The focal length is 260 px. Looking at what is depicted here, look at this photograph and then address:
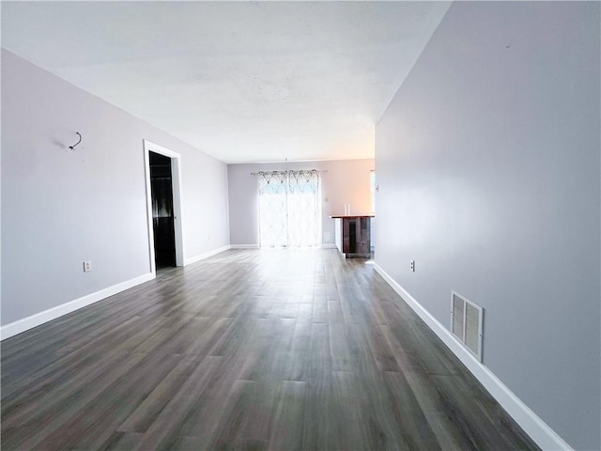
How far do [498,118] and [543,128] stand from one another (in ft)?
0.99

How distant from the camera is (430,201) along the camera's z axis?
213 cm

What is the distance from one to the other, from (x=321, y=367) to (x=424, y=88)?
2.37 metres

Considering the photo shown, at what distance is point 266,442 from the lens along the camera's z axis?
110 cm

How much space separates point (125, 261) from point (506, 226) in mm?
4130

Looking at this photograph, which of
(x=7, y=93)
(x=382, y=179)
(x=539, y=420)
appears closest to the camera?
(x=539, y=420)

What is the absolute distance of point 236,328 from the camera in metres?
2.22

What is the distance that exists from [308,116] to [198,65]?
182 cm

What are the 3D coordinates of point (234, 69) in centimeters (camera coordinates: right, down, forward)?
(-66, -155, 253)

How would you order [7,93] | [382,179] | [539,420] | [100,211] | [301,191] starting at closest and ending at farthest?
[539,420] < [7,93] < [100,211] < [382,179] < [301,191]

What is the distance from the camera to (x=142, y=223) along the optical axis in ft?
12.7

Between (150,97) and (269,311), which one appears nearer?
(269,311)

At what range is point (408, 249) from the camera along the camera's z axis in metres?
2.73

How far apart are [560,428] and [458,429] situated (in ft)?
1.18

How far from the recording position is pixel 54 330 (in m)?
2.26

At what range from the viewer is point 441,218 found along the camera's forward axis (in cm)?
193

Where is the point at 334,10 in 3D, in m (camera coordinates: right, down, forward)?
(0.24, -1.51, 1.80)

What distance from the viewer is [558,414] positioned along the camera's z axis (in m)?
0.98

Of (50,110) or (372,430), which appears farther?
(50,110)

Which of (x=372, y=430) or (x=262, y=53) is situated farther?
(x=262, y=53)

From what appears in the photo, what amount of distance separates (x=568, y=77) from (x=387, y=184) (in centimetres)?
264

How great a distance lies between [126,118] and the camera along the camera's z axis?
141 inches

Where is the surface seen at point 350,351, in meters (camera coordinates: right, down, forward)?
(0.36, 0.90, 1.81)
